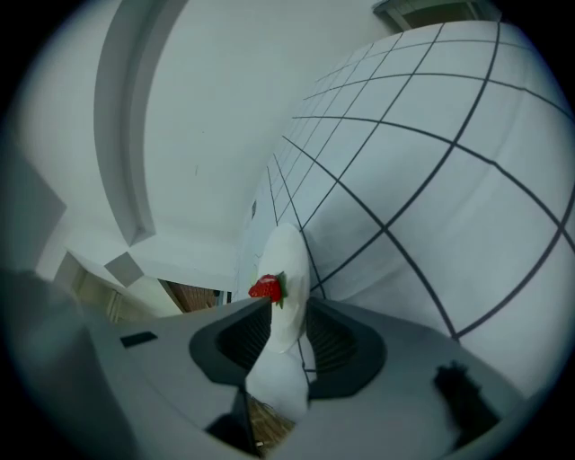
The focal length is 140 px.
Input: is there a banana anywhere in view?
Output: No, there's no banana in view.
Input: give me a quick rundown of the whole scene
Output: Fisheye view from a gripper with two dark ribbed fingers, with a red strawberry with green leaves near them on a white, plate-like object. A white surface with a dark grid pattern fills the right side. The background on the left is pale walls and ceiling, tilted by the camera angle.
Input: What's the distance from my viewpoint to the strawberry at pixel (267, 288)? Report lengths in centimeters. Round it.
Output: 14 centimeters.
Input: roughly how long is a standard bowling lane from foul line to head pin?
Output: It's about 18.3 m (60 ft) from the foul line to the head pin.
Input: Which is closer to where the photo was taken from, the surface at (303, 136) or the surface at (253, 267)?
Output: The surface at (303, 136).
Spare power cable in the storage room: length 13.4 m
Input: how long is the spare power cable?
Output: 13.4 m
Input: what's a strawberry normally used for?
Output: Eating, as a fruit or in desserts.
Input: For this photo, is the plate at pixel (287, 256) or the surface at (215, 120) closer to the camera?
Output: The plate at pixel (287, 256).
